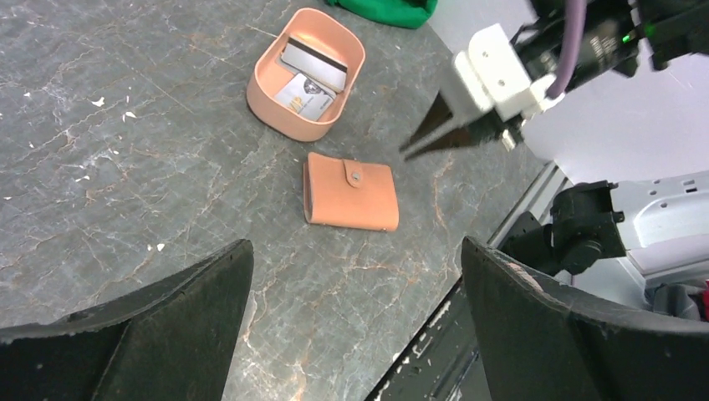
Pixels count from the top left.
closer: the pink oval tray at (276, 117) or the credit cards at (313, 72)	pink oval tray
